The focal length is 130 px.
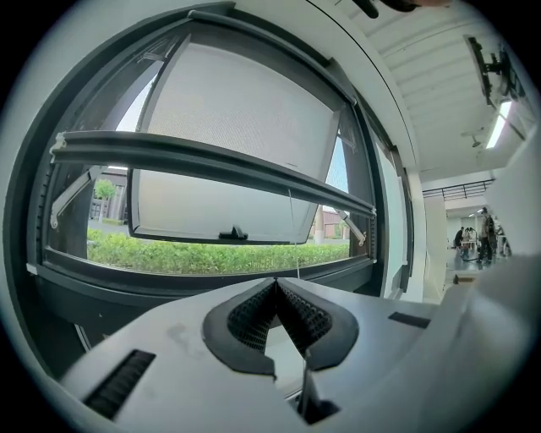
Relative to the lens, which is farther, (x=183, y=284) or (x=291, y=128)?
(x=291, y=128)

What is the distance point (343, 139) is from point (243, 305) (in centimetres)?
74.7

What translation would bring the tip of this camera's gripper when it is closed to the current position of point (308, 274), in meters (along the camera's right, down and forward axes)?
(0.054, 0.054, 0.107)

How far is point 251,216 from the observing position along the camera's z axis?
0.525 metres

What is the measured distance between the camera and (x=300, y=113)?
48.6 cm

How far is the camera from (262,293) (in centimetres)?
8.4

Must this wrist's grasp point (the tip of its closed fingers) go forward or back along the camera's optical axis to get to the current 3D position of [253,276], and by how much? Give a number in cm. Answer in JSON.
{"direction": "forward", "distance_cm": 6.0}

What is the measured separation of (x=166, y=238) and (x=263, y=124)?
564 mm

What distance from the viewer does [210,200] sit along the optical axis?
43.8 centimetres

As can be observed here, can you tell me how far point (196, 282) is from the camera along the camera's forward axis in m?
0.130

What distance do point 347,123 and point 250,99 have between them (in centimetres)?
47.1

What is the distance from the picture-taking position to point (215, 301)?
6.4 centimetres

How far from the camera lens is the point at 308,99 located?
0.477m

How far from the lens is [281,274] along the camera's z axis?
7.49 inches

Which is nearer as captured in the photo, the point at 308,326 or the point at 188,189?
the point at 308,326

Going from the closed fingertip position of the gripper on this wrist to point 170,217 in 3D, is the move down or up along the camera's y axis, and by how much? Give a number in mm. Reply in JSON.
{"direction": "up", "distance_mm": 45}

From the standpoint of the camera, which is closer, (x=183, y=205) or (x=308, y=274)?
(x=308, y=274)

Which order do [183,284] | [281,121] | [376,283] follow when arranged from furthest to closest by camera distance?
[281,121] → [376,283] → [183,284]

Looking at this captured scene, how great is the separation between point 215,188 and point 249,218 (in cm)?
18.3

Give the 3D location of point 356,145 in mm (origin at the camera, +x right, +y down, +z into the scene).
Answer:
(367, -311, 472)

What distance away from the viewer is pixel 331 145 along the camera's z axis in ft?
1.966

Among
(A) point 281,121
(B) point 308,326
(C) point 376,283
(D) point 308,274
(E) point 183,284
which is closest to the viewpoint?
(B) point 308,326

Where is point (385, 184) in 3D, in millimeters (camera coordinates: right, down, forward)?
(469, -130, 433)

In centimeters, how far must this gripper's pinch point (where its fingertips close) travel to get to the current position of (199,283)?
10.4

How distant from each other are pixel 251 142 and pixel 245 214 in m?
0.282

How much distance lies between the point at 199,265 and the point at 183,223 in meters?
0.653

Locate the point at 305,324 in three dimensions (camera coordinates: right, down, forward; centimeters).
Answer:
(2.0, 6.8, 6.4)
